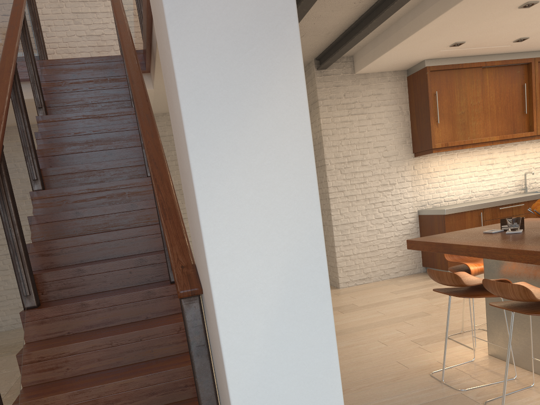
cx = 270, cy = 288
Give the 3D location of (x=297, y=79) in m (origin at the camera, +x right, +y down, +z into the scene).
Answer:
(0.10, -0.73, 1.60)

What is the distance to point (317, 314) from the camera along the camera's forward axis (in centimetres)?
175

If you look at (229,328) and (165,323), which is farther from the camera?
(165,323)

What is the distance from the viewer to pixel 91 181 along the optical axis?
387 cm

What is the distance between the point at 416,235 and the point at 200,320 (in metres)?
5.28

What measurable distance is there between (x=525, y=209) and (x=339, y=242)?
8.57 ft

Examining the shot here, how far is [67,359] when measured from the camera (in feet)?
8.49

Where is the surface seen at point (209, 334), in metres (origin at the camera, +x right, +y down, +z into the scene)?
(-0.27, 0.20, 2.02)

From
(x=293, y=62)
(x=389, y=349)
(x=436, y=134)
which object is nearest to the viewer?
(x=293, y=62)

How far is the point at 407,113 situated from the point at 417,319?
10.8 feet

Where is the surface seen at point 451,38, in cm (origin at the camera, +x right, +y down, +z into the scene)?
(201, -276, 510)

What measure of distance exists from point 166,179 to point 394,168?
467 cm

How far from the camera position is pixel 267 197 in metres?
1.64

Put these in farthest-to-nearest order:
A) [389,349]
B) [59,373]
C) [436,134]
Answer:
[436,134] > [389,349] > [59,373]

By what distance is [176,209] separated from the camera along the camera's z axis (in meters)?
2.30

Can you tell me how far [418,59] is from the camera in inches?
228

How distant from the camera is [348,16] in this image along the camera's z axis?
4.61m

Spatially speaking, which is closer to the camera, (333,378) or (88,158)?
(333,378)

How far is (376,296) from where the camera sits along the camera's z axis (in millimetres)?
5722

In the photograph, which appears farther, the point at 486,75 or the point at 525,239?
the point at 486,75

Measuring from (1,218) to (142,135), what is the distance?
3.03 ft

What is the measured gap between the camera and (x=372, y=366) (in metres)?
3.54

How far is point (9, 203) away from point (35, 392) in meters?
1.11
